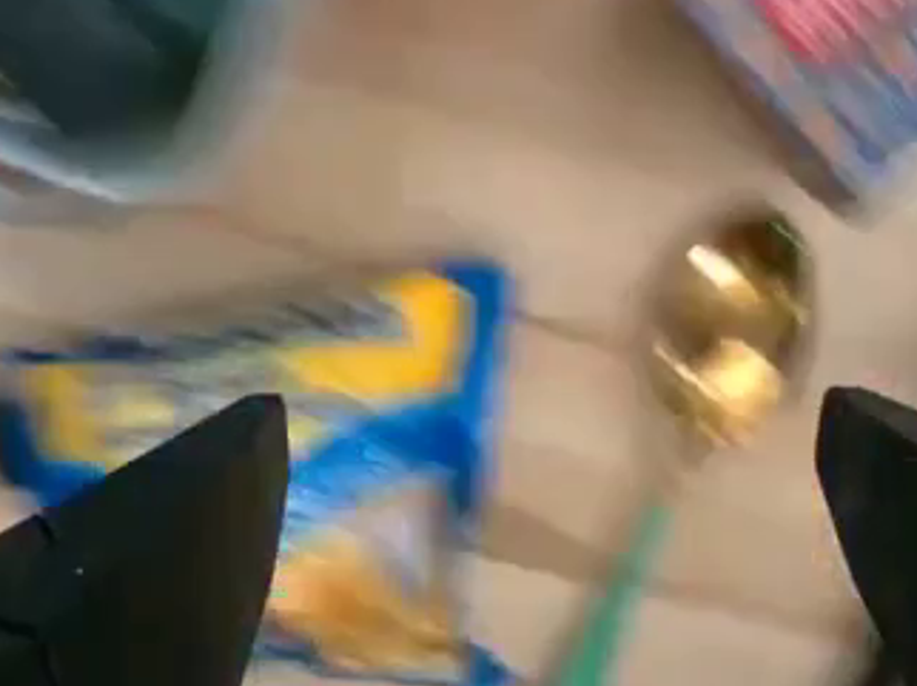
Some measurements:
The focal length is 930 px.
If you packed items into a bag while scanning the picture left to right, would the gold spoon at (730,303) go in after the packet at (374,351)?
Yes.
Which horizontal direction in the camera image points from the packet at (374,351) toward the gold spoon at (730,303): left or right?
Right.
